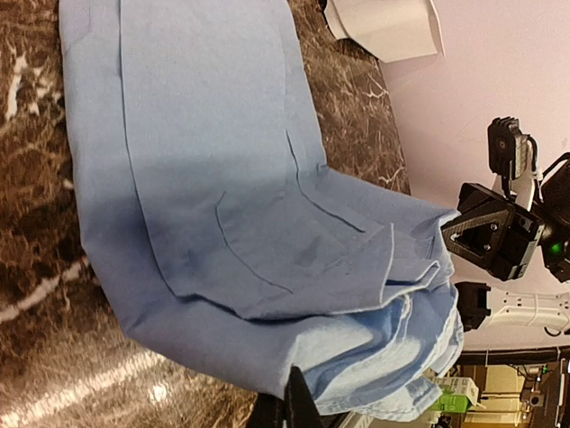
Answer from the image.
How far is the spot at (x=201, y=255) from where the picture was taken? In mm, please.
183 millimetres
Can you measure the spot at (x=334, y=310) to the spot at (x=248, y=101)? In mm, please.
187 millimetres
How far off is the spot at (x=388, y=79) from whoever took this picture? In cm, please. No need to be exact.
70 centimetres
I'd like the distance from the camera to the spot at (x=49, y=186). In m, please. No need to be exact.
0.13 metres
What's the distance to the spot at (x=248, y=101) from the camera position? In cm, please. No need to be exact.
24 centimetres
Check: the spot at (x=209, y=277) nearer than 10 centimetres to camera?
No
